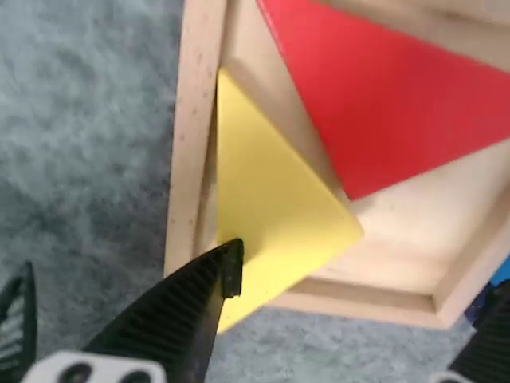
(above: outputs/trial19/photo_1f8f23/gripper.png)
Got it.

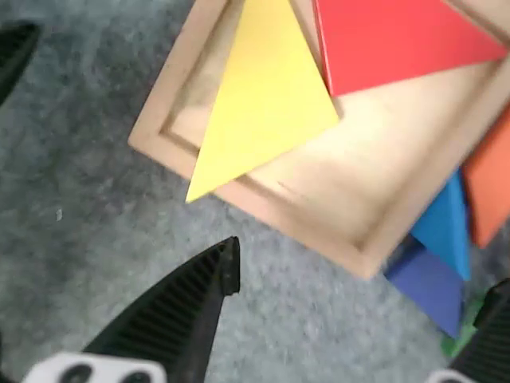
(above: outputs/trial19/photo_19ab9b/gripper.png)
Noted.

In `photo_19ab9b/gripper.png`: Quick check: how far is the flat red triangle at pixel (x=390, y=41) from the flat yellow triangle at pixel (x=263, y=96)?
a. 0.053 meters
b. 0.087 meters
a. 0.053 meters

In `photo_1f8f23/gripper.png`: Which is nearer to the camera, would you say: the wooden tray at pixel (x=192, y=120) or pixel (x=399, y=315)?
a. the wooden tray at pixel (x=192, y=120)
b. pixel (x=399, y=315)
a. the wooden tray at pixel (x=192, y=120)

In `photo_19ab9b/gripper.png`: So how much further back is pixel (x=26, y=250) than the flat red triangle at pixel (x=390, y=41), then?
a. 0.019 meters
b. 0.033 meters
b. 0.033 meters

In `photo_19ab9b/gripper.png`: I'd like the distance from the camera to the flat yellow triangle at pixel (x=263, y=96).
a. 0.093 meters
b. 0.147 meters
b. 0.147 meters

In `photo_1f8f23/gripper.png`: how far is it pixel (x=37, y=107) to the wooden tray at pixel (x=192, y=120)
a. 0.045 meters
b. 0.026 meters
a. 0.045 meters

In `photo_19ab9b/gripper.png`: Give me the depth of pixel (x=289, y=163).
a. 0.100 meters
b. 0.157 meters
b. 0.157 meters

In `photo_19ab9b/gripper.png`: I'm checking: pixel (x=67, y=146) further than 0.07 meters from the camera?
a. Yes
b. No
a. Yes

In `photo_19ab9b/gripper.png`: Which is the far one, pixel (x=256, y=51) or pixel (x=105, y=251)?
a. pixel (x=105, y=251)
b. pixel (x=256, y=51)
a. pixel (x=105, y=251)

